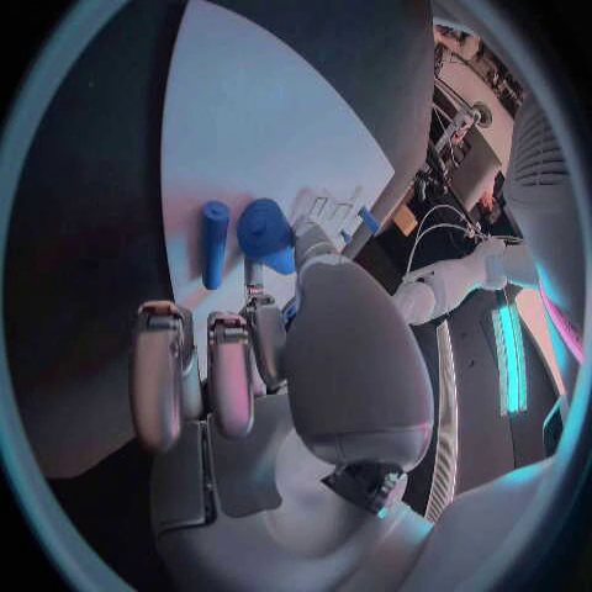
Operator: what length is the blue cylinder
Robot: 4.8 centimetres.
